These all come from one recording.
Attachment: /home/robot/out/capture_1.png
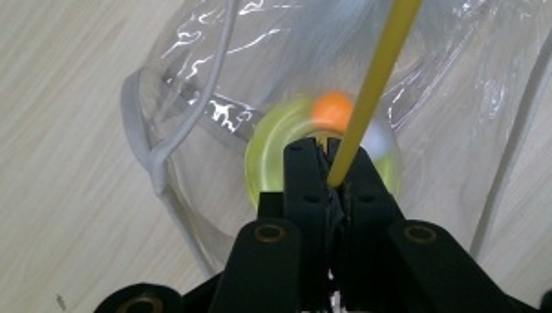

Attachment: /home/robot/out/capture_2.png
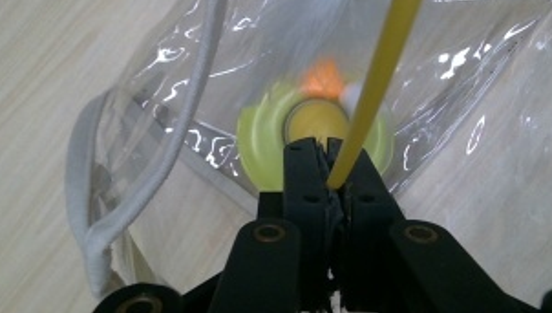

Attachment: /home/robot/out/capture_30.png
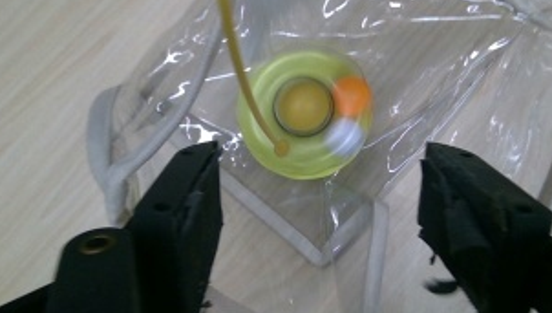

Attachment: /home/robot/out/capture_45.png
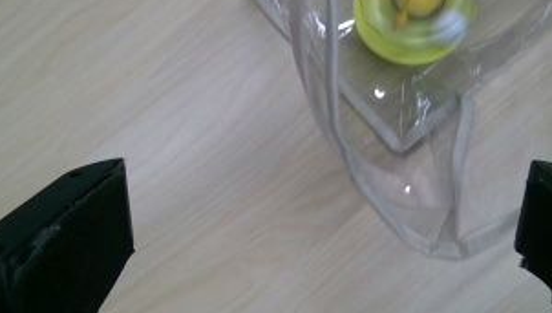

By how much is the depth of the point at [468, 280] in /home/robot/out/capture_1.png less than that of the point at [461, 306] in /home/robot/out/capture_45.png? 9.6 inches
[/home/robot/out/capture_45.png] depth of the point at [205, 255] 12.9 inches
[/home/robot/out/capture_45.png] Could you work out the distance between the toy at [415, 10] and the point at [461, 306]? 8.9 inches
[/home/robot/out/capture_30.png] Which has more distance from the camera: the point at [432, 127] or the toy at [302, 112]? The point at [432, 127]
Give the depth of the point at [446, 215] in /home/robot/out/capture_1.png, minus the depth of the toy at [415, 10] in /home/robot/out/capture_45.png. 1.6 inches
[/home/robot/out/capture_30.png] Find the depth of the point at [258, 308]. 11.6 inches
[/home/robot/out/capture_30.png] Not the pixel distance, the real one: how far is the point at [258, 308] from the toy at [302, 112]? 6.0 inches
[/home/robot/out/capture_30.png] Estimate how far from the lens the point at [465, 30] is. 11.5 inches
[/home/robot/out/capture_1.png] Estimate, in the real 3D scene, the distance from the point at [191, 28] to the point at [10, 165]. 8.1 inches
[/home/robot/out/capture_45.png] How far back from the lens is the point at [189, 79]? 13.5 inches
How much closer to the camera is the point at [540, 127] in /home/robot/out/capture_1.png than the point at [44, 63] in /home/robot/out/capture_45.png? 2.1 inches
